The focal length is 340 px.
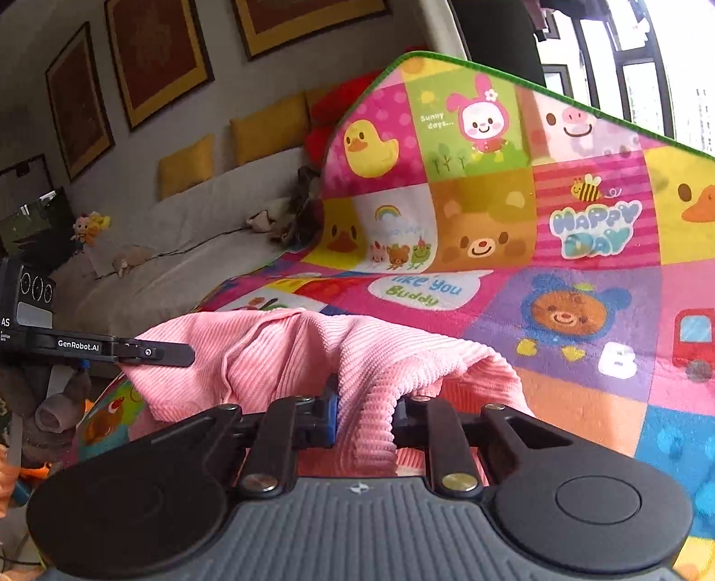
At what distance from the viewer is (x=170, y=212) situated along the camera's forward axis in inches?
61.87

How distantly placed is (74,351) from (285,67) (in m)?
1.557

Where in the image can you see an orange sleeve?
(2, 480)

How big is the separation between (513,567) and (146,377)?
0.228m

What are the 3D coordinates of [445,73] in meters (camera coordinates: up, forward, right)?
(0.382, 0.495, 0.153)

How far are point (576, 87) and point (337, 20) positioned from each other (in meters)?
2.908

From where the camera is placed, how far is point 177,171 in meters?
1.579

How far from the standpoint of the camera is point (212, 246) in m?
1.304

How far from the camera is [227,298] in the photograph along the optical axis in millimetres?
590

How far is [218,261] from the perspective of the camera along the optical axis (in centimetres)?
110.0

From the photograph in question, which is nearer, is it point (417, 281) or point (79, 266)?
point (417, 281)

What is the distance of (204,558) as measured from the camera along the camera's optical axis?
33mm

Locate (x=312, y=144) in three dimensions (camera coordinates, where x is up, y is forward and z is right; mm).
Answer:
(563, 1214, -172)

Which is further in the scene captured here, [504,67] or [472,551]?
[504,67]

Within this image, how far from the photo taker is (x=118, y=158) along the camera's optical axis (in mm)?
1689

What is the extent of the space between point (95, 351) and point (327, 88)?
4.687 feet

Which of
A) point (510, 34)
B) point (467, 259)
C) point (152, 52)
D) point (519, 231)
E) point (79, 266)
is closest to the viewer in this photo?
point (519, 231)

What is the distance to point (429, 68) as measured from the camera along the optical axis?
50.5 cm
